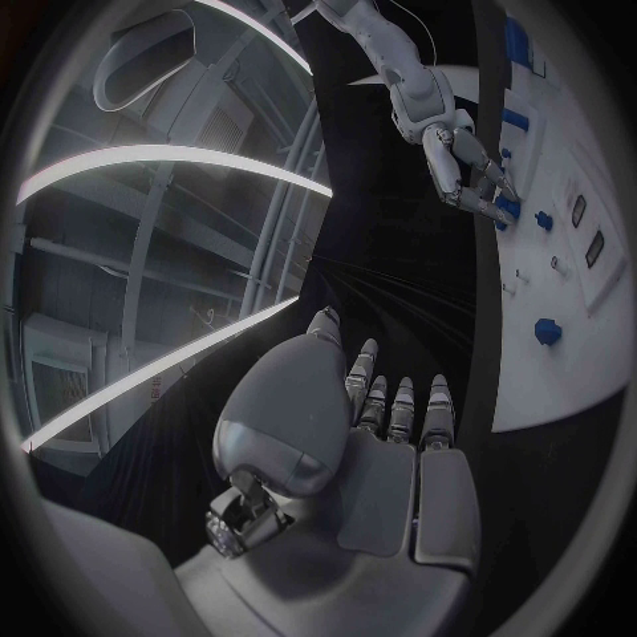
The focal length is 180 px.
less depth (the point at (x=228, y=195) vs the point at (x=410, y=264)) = the point at (x=410, y=264)
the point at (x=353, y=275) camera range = 1.3 metres
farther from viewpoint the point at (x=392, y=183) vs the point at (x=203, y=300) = the point at (x=203, y=300)
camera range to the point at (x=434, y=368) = 0.9 metres
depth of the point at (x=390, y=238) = 1.2 metres
